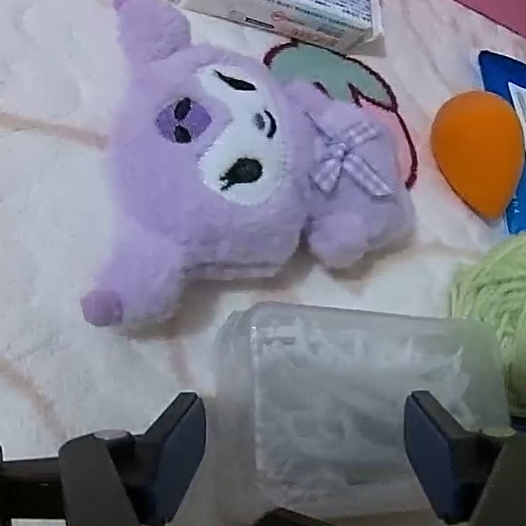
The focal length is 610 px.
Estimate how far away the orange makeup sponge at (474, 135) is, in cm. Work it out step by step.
Actual span: about 4.7 cm
Edge pixels: (451, 99), (512, 194)
Apparent span = sqrt((512 - 451)^2 + (194 - 99)^2) = 113 px
Depth = focal length * actual span / apparent span = 610 * 4.7 / 113 = 25.4 cm
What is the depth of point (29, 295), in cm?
15.5
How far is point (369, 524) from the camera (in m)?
0.17
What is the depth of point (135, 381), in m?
0.16
